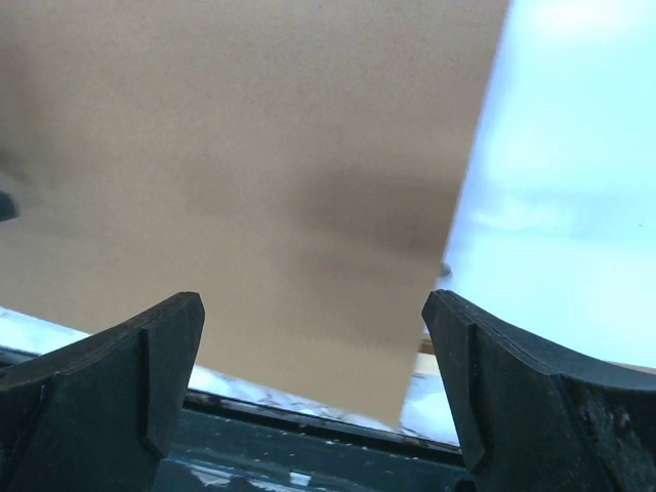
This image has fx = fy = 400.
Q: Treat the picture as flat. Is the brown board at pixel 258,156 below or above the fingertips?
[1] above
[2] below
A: 1
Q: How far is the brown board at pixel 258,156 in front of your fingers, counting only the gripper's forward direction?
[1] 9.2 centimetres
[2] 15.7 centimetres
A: 1
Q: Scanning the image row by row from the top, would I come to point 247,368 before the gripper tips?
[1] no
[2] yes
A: 1
